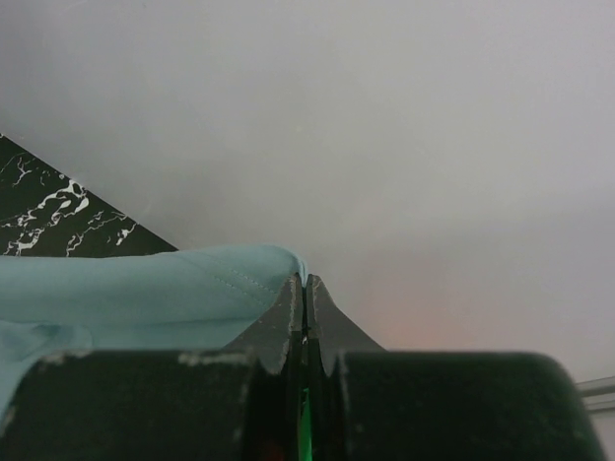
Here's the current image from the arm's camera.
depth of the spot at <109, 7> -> 32.5 centimeters
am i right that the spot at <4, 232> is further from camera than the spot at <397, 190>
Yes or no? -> yes
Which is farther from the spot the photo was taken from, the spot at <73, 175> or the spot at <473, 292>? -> the spot at <73, 175>
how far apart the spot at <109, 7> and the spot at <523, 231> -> 41.3 centimeters
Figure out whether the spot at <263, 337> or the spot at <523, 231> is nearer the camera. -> the spot at <263, 337>
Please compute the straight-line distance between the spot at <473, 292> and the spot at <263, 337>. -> 38.8 centimeters
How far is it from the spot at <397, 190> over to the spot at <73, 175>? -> 41.8 centimeters
